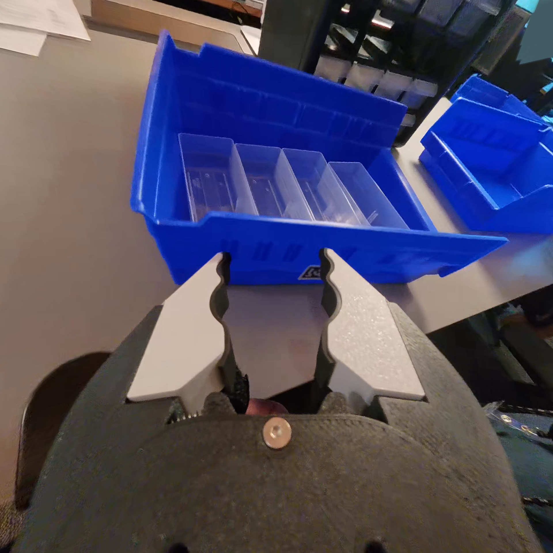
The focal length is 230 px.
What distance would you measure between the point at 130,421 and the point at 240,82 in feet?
0.986

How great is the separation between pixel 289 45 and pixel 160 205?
0.302 m

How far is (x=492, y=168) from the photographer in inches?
21.31

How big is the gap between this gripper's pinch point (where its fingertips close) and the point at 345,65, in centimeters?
30.8

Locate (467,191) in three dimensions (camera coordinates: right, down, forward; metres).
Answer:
(0.319, -0.143, 0.388)

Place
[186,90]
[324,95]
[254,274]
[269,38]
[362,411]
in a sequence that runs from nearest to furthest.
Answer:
[362,411], [254,274], [186,90], [324,95], [269,38]

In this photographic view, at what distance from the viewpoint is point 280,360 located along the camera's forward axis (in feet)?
0.642

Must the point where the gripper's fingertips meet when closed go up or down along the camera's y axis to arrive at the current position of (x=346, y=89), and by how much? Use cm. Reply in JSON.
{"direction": "up", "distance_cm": 19.3}

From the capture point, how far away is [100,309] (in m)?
0.176

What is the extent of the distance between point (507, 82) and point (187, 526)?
2.723 meters

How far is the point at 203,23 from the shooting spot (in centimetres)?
49.2

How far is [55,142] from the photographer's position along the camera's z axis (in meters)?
0.237

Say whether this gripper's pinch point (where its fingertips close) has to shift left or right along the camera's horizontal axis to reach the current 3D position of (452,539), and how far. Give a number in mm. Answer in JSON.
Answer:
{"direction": "right", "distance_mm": 28}

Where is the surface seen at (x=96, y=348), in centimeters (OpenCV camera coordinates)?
(-12.7, 5.0, 16.3)

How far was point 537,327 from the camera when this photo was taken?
3.698ft

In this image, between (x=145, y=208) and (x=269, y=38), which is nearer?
(x=145, y=208)

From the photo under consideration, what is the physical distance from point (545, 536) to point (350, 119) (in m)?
0.435

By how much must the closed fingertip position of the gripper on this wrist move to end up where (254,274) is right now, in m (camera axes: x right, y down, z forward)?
(-0.018, 0.014, 0.040)

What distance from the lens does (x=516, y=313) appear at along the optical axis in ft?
4.398

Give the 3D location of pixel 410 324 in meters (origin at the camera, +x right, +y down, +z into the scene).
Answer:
(0.048, 0.017, 0.082)

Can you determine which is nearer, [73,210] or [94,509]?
[94,509]

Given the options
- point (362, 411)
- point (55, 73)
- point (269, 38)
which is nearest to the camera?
point (362, 411)

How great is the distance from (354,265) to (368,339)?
5.43 inches

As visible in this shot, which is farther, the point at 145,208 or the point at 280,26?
the point at 280,26

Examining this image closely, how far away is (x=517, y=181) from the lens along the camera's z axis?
1.736 feet

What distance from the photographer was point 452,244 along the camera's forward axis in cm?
19.3

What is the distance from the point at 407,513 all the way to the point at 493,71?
260.3 centimetres
